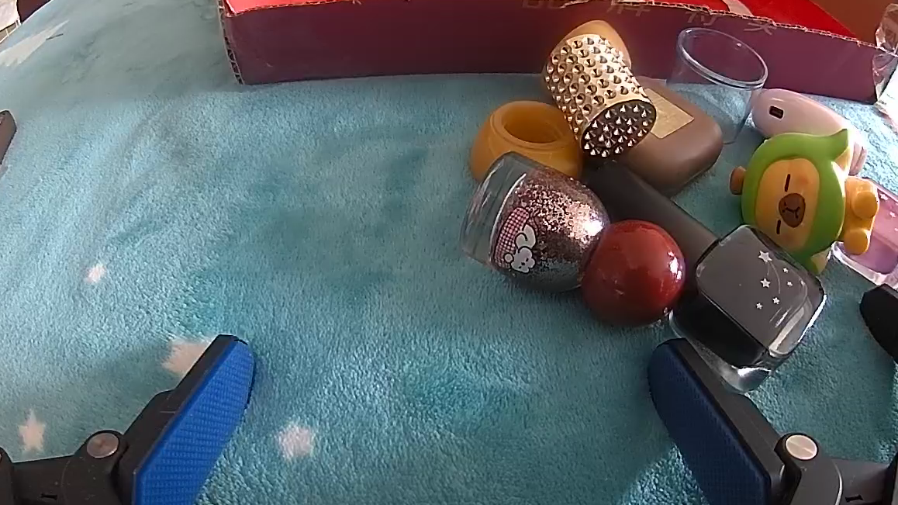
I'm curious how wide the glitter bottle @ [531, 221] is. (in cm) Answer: Just about 3.2 cm.
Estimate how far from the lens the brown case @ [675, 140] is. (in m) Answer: It's 0.142 m away.
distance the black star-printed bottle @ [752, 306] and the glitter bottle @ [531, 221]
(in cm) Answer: Approximately 5.9 cm.
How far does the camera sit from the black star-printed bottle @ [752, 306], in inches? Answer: The camera is 3.8 in from the black star-printed bottle @ [752, 306].
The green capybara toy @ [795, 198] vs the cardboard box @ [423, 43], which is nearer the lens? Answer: Looks like the green capybara toy.
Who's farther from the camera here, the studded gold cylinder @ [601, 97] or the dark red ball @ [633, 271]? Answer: The studded gold cylinder is further.
